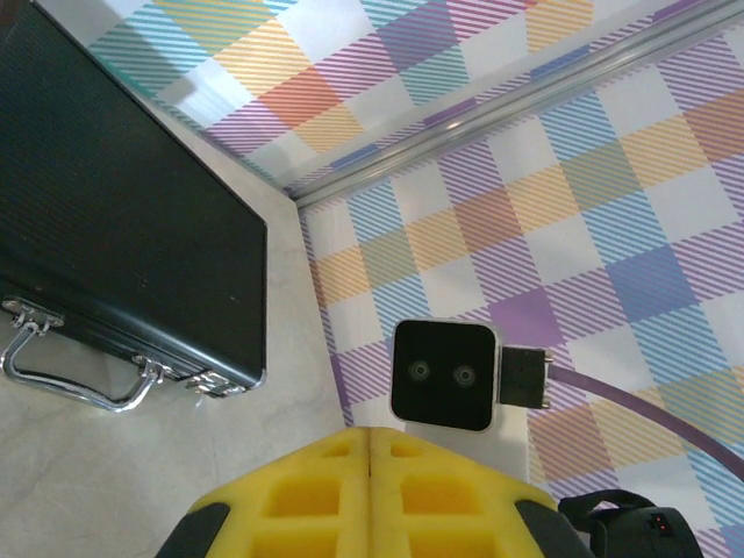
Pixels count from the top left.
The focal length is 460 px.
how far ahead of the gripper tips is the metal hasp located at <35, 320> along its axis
around 17.3 centimeters
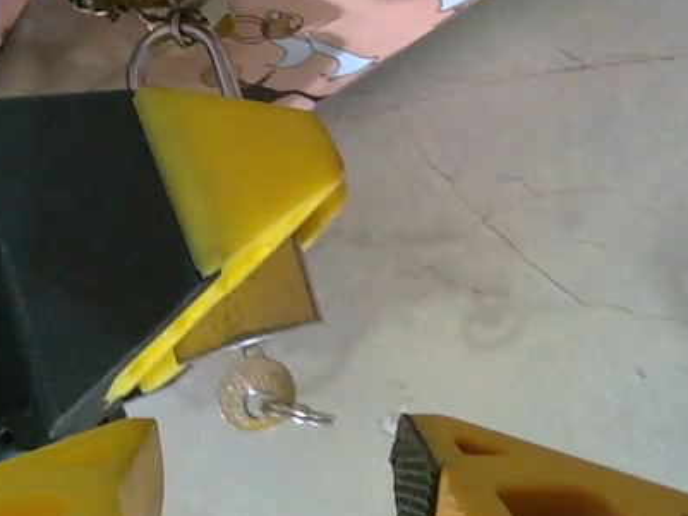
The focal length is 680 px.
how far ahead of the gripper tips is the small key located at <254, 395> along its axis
around 3.2 centimeters
